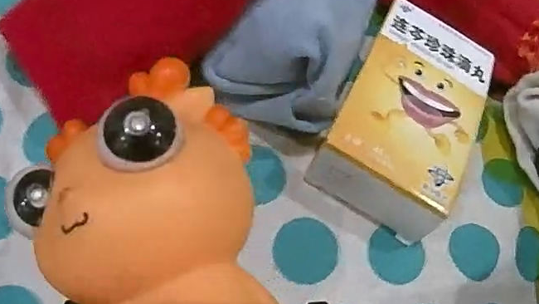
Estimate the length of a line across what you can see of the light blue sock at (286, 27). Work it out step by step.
Real span ≈ 4.3 cm
Endpoints: (245, 9), (358, 60)
Span in pixels = √((358 - 245)² + (60 - 9)²) = 124 px
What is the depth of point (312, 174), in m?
0.181
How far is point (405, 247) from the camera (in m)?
0.181
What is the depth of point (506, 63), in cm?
19.6
